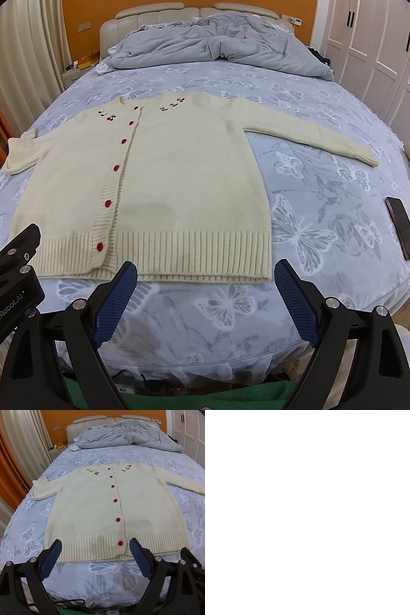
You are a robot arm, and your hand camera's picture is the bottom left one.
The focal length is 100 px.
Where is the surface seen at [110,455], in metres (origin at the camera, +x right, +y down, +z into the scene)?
(0.072, -0.469, 0.696)

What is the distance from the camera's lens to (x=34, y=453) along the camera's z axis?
112.3 centimetres

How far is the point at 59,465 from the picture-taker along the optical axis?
69.5 cm

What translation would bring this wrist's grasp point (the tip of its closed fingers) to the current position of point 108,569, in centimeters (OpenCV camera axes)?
(2.9, 11.0, 8.7)

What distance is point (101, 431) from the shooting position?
3.279 feet

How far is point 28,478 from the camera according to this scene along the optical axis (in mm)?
1068

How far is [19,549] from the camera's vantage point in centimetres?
26.1

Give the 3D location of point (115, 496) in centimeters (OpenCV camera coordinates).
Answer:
(5.0, -6.0, 35.3)

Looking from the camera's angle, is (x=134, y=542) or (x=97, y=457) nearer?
(x=134, y=542)

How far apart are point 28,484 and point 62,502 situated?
1129mm

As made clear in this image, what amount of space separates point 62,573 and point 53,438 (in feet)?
8.207

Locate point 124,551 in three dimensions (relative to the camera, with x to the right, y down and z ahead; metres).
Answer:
(0.055, 0.098, 0.225)

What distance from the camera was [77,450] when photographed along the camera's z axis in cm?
91.5

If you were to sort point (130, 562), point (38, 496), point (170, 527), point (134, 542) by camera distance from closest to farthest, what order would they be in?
point (134, 542), point (130, 562), point (170, 527), point (38, 496)

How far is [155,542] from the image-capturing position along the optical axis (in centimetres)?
23.4

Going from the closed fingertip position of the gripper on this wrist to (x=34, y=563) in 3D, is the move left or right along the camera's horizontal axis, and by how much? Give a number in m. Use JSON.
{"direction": "left", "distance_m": 0.047}

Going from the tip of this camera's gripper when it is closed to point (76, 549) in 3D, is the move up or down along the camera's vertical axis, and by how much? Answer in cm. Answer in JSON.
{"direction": "down", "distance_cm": 6.8}

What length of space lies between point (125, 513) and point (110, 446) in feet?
3.026

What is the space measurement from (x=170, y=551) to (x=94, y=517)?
0.263 meters

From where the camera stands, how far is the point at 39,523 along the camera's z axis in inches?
12.94

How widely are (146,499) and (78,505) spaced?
0.253m

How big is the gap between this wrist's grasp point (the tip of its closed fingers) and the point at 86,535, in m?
0.150

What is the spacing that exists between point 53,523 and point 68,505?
0.296 feet

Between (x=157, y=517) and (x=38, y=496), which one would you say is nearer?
(x=157, y=517)

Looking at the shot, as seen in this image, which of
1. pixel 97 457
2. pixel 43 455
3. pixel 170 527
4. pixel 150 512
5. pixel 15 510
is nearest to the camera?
pixel 170 527

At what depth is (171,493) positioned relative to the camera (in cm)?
33.3

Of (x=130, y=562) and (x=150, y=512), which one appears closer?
(x=130, y=562)
